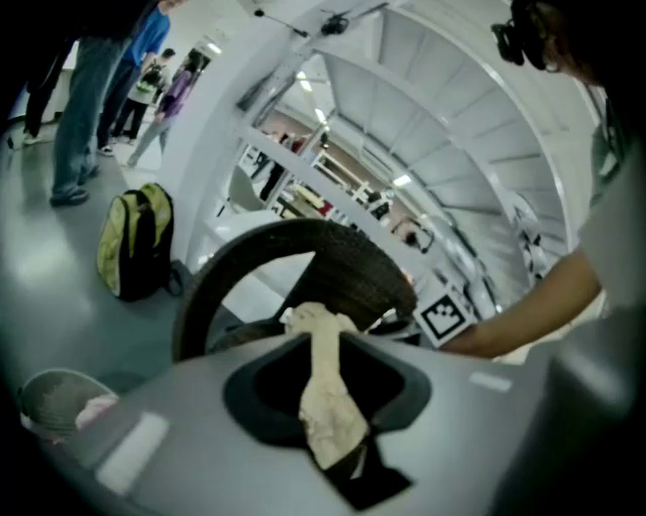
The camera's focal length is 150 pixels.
For this image, determine the depth of the surface at (331, 279). -> 376 mm.
For this image, determine the depth of the surface at (407, 271). -> 454 mm.
For this image, determine the depth of the surface at (465, 272). -> 435 mm.
For this image, determine the depth of the surface at (448, 360). -> 43 mm.
